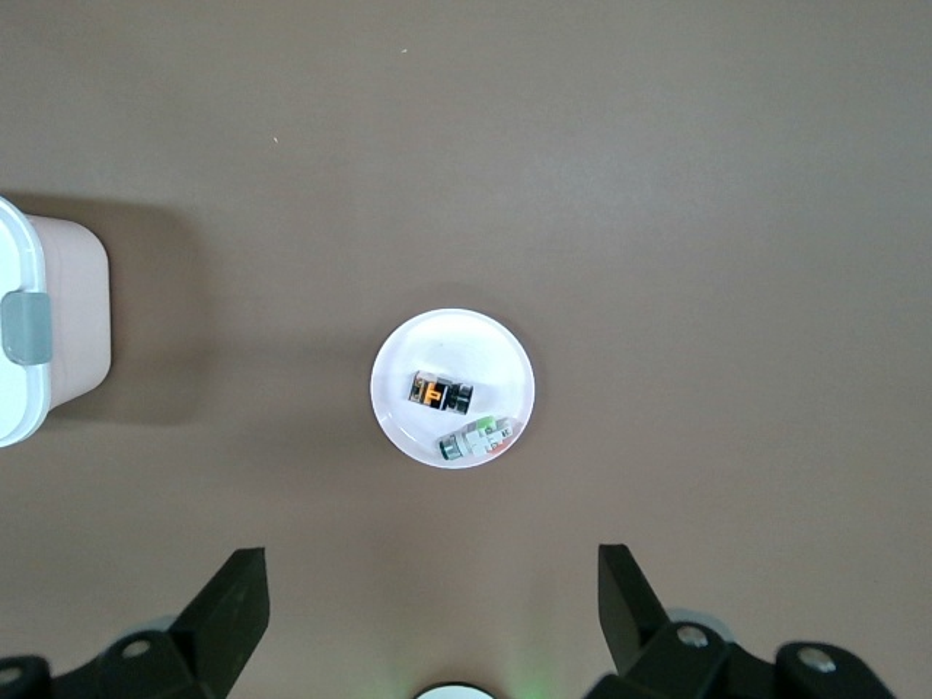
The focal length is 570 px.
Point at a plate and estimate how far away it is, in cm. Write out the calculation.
Pixel: (460, 345)
Edges: (370, 388), (533, 388)
Size in the image = 533 − 370 = 163 px
Real size ≈ 18.4 cm
Distance = focal length × real size ÷ size in the image = 570 × 18.4 ÷ 163 = 64.3 cm
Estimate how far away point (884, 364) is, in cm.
62.7
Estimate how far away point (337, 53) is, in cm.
59.2
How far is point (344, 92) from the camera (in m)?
0.60
